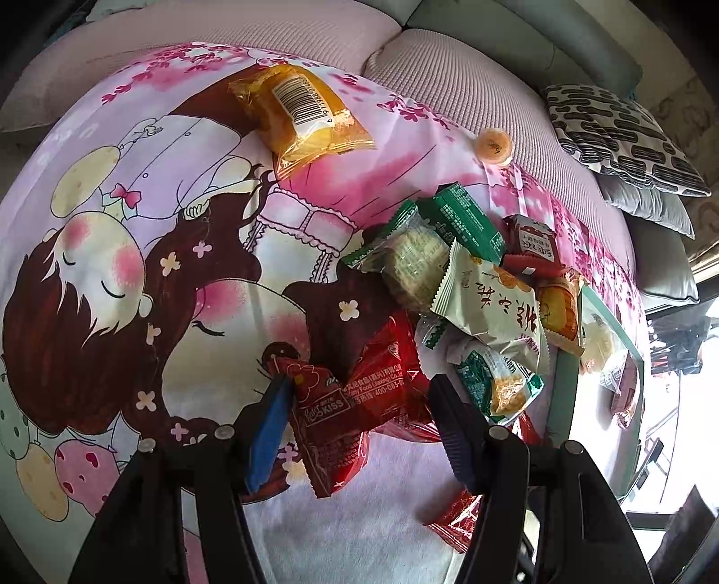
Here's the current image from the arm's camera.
I want to know how far the spot at pixel (312, 270) is from the camera. Measure in centimetres. Answer: 15.6
How far back from the cartoon-print cloth near (135, 252) is the spot at pixel (532, 108) along the optical axis? Measure in centimetres. Answer: 24.0
Is distance camera to the red candy packet near (360, 395) smaller than 20 centimeters? Answer: yes
In terms of distance to the camera, which is greater: the spot at pixel (512, 146) or the spot at pixel (210, 307)? Answer: spot at pixel (512, 146)
If I'm looking through this camera, how far away is the spot at pixel (280, 373)? Measure in centimetres. Answer: 11.4
Which is closer: the spot at pixel (374, 371), the spot at pixel (586, 289)? Answer: spot at pixel (374, 371)
